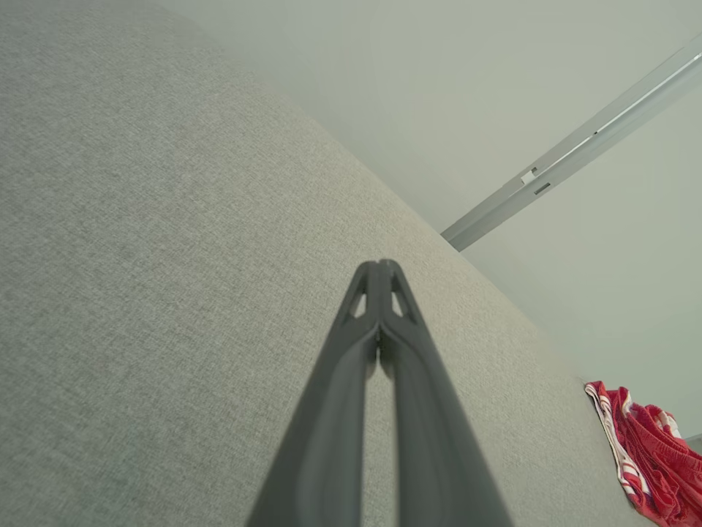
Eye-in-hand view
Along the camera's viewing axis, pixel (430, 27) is 60.6 centimeters out.
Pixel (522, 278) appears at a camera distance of 88.2 centimeters.
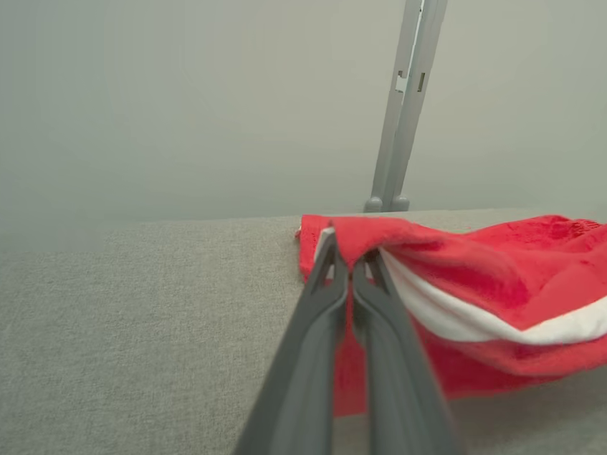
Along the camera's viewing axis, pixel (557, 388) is 22.9 centimeters out.
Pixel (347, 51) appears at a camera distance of 59.0 centimeters.
